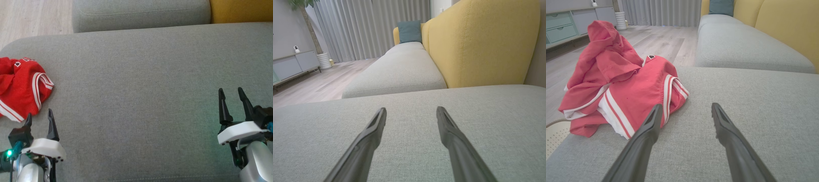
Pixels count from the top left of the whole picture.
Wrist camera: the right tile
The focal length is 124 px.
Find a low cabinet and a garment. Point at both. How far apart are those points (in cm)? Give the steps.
Low cabinet: at (552, 27), depth ≈ 138.0 cm
Garment: at (625, 86), depth ≈ 18.9 cm
Offset in the image plane ≈ 172.4 cm
Depth offset = 138.0 - 18.9 = 119.1 cm
Straight-line distance = sqrt(offset in the image plane^2 + depth offset^2) = sqrt(172.4^2 + 119.1^2) = 209.5 cm
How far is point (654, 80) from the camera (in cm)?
19.9
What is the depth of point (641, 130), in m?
0.075
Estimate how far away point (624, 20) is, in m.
2.810
